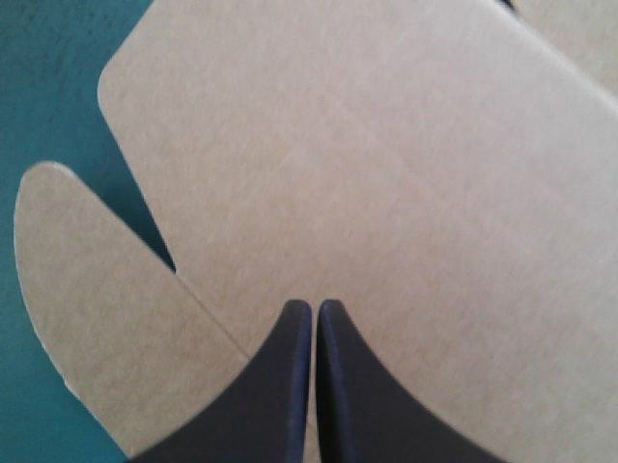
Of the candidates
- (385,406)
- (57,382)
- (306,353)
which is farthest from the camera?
(57,382)

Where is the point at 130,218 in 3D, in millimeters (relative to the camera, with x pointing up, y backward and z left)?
(-5, -276, 102)

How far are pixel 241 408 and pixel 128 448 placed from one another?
0.716ft

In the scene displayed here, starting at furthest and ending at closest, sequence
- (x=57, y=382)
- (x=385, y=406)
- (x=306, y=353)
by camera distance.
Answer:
(x=57, y=382) > (x=306, y=353) > (x=385, y=406)

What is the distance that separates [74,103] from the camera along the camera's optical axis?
290mm

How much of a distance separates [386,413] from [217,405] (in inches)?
1.02

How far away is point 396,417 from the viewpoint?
0.071 m

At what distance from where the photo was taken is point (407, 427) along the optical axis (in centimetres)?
6.8

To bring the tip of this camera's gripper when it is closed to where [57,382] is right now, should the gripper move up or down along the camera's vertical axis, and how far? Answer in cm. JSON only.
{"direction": "down", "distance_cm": 6.4}

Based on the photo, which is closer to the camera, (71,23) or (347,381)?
(347,381)

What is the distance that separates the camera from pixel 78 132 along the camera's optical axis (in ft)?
0.941

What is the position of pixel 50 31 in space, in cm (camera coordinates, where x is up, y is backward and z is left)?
(11.0, -29.8, 15.9)

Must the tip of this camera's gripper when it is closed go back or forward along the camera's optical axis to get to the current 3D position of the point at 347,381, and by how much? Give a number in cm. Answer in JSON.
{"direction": "back", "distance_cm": 4.0}

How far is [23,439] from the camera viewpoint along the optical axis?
26.3cm

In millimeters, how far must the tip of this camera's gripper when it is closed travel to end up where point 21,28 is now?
292

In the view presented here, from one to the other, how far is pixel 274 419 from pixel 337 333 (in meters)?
0.032

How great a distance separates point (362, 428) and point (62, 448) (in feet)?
0.848

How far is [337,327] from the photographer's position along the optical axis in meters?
0.102

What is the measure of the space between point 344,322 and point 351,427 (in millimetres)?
38

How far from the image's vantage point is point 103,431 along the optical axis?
0.855 feet

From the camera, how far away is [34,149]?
0.944ft

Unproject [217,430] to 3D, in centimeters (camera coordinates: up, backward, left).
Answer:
(-3.1, -6.6, 1.2)

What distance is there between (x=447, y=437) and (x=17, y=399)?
0.280 metres

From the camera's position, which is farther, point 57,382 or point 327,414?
point 57,382

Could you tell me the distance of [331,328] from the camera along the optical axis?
101 mm

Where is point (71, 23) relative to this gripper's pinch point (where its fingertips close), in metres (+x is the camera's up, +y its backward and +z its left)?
(0.147, -0.175, 0.147)
